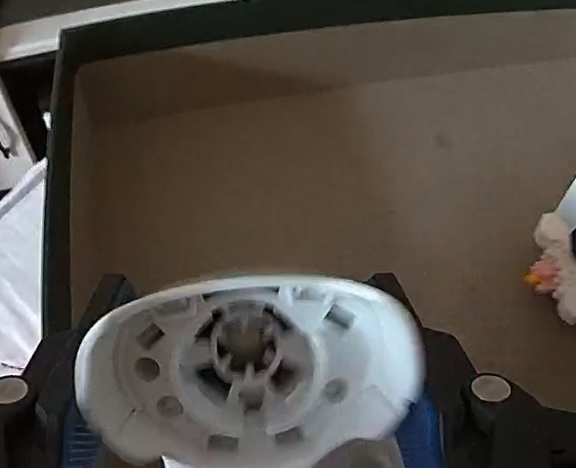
Q1. So how far away from us is the spot at (389, 322) in this picture? Roughly is fine.
A1. 9 centimetres.

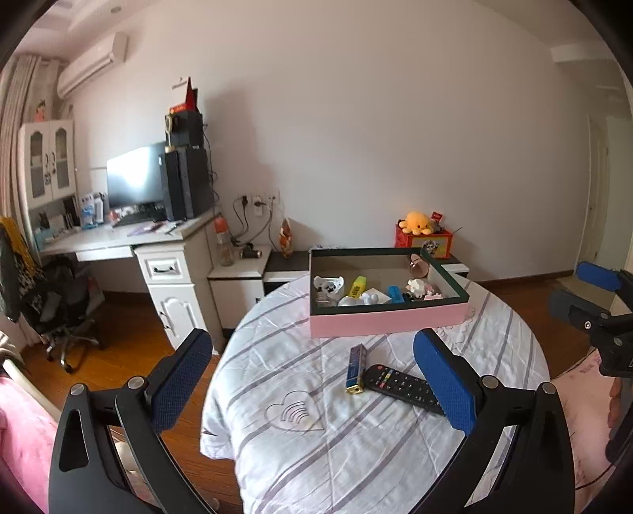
Q2. So how far away from us is the spot at (240, 269) in this picture? Roughly is fine.
A2. 125 centimetres.

